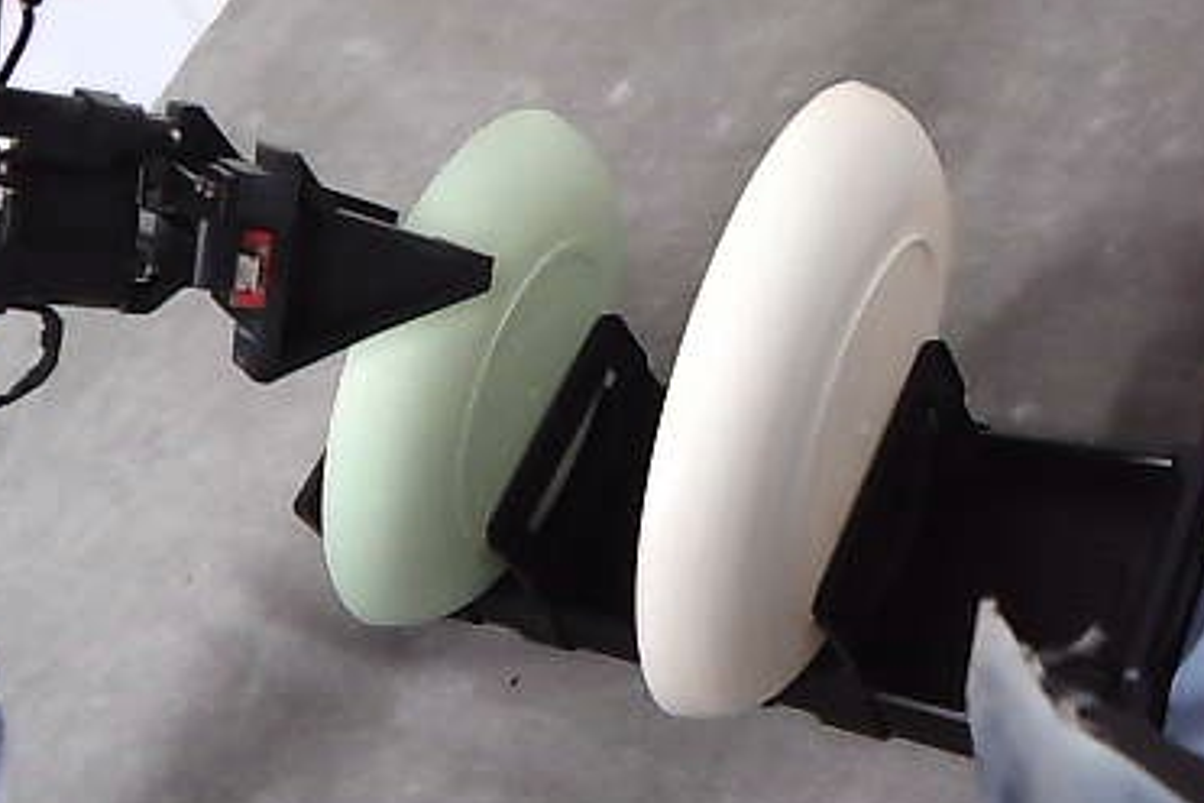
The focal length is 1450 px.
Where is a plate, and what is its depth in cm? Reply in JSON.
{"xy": [448, 393], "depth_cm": 46.8}
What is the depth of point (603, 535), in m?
0.589
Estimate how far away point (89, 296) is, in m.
0.411
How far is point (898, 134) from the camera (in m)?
0.411
